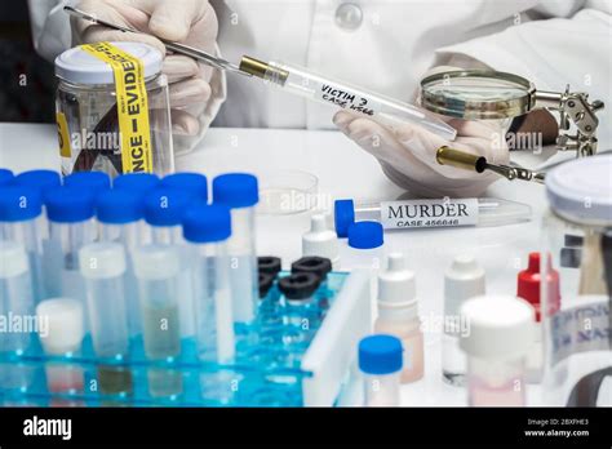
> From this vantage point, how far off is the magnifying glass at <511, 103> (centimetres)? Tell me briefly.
99.7 cm, roughly.
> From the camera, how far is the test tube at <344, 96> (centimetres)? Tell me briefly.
Its depth is about 106.5 cm.
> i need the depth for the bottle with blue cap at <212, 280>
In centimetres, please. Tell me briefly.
About 87.4 cm.
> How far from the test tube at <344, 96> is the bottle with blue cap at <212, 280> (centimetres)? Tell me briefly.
approx 23.1 cm
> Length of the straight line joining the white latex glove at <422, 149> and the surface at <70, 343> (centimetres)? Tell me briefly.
Close to 30.6 cm.
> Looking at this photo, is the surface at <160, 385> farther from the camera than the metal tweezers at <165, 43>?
no
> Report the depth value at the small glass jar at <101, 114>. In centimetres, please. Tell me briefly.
The camera is 102.7 cm from the small glass jar at <101, 114>.
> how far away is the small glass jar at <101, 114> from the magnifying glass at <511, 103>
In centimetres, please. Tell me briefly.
Just about 24.4 cm.
